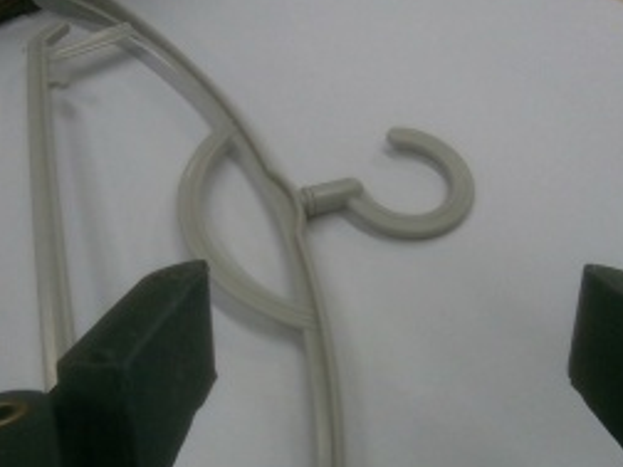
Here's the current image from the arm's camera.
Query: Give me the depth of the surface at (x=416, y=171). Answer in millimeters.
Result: 255
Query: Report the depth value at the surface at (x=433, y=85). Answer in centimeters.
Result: 30
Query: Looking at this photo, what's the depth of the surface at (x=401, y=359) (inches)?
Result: 8
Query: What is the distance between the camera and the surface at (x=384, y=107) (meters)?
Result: 0.28
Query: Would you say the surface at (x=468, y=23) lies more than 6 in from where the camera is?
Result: Yes.
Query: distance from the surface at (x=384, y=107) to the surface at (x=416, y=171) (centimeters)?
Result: 5
